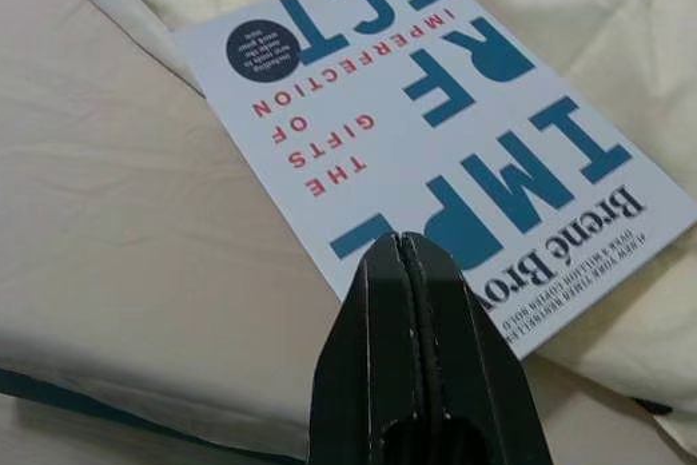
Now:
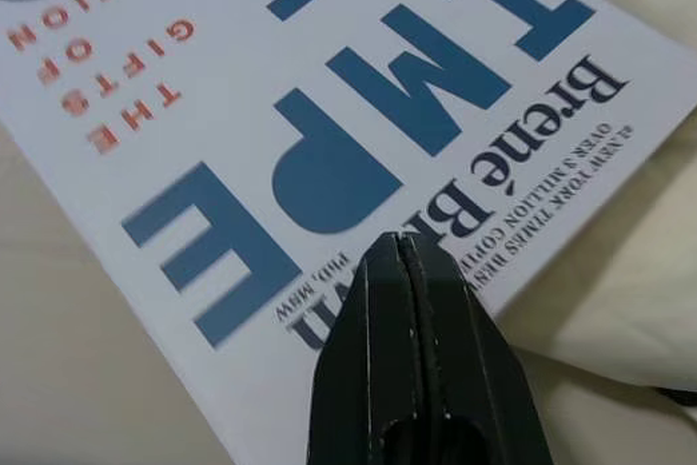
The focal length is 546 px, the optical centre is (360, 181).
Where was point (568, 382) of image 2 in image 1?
[580, 391]
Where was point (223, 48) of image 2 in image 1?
[395, 143]
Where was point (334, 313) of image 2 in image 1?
hidden
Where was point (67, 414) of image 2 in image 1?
[241, 360]
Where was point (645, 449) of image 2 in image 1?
[625, 437]
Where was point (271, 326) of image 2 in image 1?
hidden
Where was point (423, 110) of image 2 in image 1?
[519, 205]
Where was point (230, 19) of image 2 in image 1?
[399, 123]
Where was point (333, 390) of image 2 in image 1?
on the gripper
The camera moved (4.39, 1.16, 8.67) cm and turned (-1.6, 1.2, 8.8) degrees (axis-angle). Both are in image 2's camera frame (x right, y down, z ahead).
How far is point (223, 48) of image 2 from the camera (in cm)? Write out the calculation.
In image 1: (395, 143)
Lens distortion: small
Without the rotation = (395, 143) rotated by (1.6, -1.2, -8.8) degrees = (376, 124)
Parallax in x = 376 - 223 = 153 px
Pixels from centre = 376 - 360 = 16 px
Depth = (focal length × move right - pixels from centre × move ahead) / parallax = (546 × 4.39 - 16 × 8.67) / 153 = (2396.94 - 138.72) / 153 = 2258.22 / 153 = 14.8 cm
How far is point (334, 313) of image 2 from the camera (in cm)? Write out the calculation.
In image 1: hidden, so can't triangulate
Depth by eye ≈ 11.3 cm
